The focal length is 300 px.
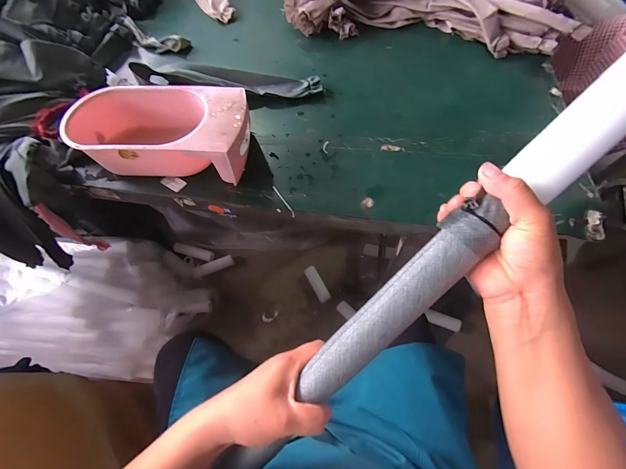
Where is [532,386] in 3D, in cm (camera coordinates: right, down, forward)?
(17.8, 12.3, 24.1)

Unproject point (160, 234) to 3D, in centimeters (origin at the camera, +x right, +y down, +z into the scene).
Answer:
(-63.4, 0.1, 123.0)

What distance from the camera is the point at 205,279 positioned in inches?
45.40

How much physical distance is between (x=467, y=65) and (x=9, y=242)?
109.6 centimetres

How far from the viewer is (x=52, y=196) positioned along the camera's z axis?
530mm

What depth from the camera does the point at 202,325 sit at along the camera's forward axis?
1122 mm

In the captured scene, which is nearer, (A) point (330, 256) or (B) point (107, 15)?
(B) point (107, 15)

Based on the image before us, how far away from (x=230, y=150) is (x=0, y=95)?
504mm

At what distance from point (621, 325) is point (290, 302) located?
3.889ft

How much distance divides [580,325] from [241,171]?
1.436m

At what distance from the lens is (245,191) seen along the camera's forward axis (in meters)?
0.517

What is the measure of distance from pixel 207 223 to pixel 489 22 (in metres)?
1.074

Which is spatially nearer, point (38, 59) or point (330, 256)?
point (38, 59)

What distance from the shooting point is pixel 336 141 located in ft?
1.832

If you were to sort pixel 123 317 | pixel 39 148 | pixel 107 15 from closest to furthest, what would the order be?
pixel 39 148, pixel 107 15, pixel 123 317

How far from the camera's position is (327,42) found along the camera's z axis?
70.7 cm

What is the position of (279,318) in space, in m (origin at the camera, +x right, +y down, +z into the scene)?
(-0.125, 0.317, 1.115)

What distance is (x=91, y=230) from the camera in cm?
111.3

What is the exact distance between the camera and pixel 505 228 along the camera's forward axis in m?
0.242

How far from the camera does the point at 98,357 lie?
0.919 m

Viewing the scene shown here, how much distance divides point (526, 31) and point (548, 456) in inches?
30.04

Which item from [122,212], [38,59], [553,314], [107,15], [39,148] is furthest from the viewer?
[122,212]

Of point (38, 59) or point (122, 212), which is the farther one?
point (122, 212)
